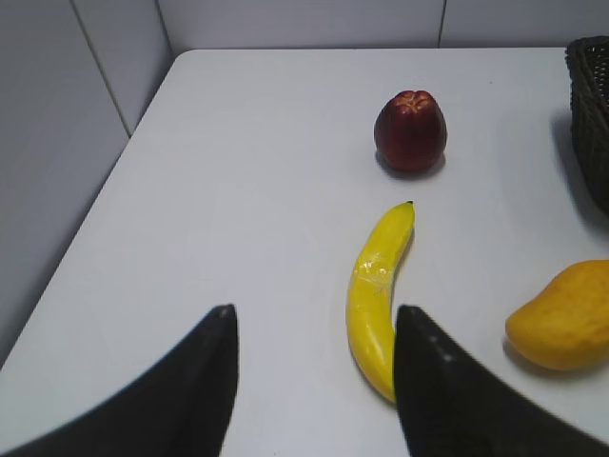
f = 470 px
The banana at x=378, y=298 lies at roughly 37.7 cm from the camera.
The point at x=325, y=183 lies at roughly 50.1 cm from the camera.
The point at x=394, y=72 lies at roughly 63.0 cm from the camera.
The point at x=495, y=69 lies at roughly 62.8 cm from the camera.
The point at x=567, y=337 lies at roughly 33.0 cm from the camera.
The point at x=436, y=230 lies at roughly 45.2 cm from the camera.
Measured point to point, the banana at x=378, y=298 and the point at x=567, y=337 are 13.5 cm apart.
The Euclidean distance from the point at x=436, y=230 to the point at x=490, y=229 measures 5.0 cm.
